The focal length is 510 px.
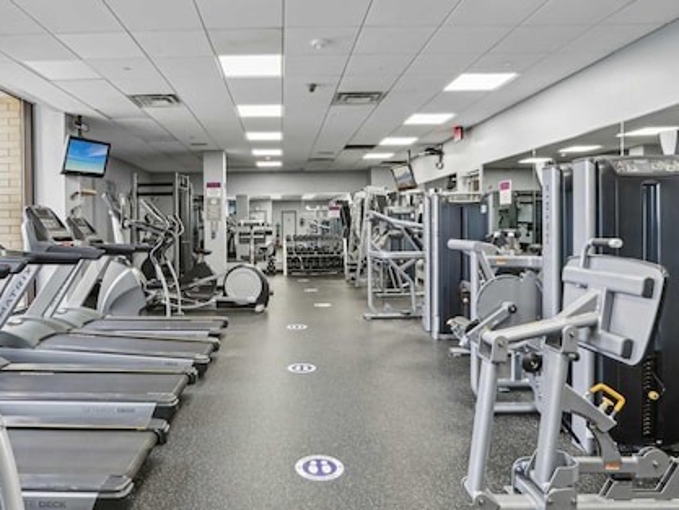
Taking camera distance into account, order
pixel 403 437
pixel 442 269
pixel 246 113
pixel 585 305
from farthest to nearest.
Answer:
1. pixel 246 113
2. pixel 442 269
3. pixel 403 437
4. pixel 585 305

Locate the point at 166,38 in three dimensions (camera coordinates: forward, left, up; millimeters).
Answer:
(4252, 1521, 1908)

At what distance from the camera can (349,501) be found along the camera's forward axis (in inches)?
85.9

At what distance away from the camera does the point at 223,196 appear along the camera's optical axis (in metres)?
10.5

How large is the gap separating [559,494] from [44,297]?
159 inches

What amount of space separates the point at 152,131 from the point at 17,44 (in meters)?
4.21

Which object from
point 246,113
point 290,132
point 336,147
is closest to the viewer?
point 246,113

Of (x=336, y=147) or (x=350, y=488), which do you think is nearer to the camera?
(x=350, y=488)

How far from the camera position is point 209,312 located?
6.90m

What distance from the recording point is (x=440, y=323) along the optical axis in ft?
17.3

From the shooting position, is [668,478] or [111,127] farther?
[111,127]

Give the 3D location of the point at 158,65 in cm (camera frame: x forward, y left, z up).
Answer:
(498, 186, 195)

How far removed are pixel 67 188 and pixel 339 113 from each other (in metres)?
4.04

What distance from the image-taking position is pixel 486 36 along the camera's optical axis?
4.68 m

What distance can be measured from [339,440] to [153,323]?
281cm

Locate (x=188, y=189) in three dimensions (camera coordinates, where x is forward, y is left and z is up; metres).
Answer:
(7.88, 2.43, 1.04)

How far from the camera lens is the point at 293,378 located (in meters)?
3.85

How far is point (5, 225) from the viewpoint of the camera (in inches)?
241

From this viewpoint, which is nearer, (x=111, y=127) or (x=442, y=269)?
(x=442, y=269)

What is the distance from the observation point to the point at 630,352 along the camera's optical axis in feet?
5.85

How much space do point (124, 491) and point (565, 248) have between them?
239 centimetres

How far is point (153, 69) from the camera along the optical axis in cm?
508

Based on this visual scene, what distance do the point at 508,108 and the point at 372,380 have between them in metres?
5.45
